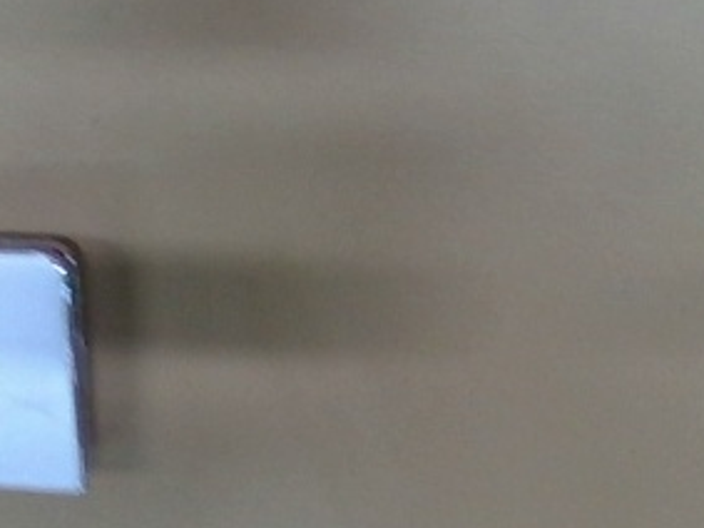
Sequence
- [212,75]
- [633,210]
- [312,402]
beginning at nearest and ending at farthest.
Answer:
[212,75], [633,210], [312,402]

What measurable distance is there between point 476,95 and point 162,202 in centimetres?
9.6

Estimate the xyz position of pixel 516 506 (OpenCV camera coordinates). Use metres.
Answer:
(0.053, 0.080, 0.334)

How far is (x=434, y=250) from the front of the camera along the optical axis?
295mm

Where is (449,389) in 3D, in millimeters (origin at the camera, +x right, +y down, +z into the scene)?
(30, 39, 315)

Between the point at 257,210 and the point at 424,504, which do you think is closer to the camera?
the point at 257,210

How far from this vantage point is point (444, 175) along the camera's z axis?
0.285 meters

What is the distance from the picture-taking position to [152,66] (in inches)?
10.54

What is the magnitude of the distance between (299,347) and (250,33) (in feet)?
0.329

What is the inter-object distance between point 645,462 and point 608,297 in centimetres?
6.1

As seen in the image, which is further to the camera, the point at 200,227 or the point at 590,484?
the point at 590,484

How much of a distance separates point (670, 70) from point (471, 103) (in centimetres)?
5.5

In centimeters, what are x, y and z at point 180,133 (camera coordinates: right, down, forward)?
(-5.0, -3.8, 27.6)

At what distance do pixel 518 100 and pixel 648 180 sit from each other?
45 millimetres

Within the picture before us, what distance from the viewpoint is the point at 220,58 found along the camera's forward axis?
0.268 meters

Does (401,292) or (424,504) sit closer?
(401,292)

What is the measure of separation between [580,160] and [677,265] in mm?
45

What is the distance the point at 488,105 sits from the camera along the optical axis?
277 millimetres

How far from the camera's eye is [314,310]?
302 mm

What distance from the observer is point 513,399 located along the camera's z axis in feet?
1.040

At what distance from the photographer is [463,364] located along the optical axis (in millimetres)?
311

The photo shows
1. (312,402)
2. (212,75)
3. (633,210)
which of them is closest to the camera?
(212,75)

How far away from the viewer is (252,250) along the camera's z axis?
293mm
